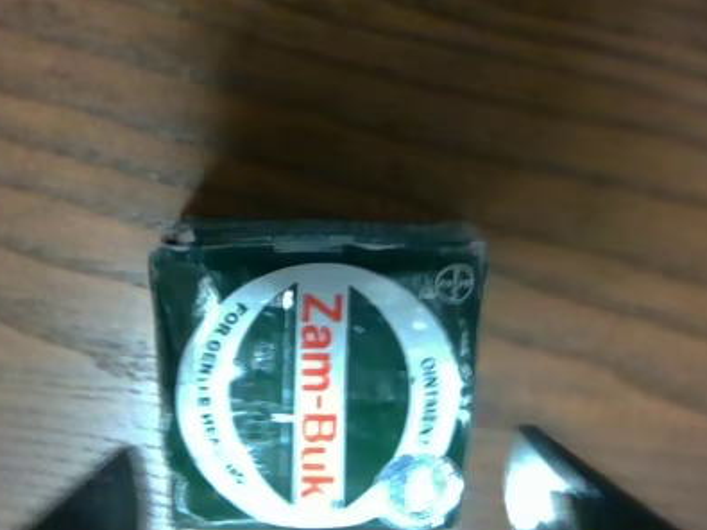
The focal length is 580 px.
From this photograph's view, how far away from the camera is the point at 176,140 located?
0.409 feet

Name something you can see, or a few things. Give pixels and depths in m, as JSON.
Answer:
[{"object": "small dark green box", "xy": [317, 371], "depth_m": 0.114}]

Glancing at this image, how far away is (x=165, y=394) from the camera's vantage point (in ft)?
0.369

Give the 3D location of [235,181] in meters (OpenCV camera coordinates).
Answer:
(-0.026, -0.018, 0.128)

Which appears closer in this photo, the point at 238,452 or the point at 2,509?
the point at 238,452

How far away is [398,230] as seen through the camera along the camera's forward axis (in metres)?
0.126

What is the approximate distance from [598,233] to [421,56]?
0.057 metres

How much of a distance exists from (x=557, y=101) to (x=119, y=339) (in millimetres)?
113

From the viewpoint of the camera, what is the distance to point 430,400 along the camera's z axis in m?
0.118

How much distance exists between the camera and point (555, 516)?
0.080 m

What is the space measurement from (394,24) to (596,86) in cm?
4.6

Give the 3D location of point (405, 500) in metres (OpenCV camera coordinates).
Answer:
(0.011, 0.049, 0.121)

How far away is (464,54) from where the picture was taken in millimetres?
126

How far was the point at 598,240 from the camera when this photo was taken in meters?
0.138

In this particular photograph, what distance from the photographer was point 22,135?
12.1 centimetres

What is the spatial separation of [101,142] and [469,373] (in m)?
0.092

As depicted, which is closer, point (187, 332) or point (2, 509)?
point (187, 332)
